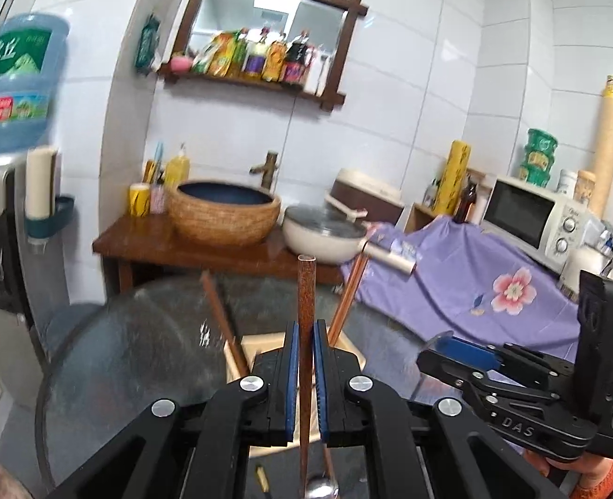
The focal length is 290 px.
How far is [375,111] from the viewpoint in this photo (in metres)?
1.170

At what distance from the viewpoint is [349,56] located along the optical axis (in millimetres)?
1045

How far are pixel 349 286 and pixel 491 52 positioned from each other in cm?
157.5

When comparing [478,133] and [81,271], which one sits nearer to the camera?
[81,271]

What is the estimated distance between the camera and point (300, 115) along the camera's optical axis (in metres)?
1.121

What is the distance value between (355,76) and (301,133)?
0.364 metres

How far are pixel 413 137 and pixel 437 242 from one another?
21.29 inches

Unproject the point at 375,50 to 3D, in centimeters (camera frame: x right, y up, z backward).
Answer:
(31.1, 89.9, -104.6)

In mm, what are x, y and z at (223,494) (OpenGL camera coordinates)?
(-16, -47, -38)

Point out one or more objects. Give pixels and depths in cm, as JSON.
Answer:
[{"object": "brown chopstick", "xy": [307, 295], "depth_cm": 11.6}]

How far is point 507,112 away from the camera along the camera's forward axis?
0.982 m

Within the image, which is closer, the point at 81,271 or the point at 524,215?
the point at 81,271

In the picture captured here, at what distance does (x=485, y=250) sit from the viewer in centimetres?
91.5

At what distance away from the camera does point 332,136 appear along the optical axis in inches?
46.59

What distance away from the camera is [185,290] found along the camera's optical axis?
0.623 meters

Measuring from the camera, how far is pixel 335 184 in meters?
1.154

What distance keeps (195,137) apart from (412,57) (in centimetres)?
106.7

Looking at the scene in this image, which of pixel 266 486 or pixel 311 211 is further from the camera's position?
pixel 311 211
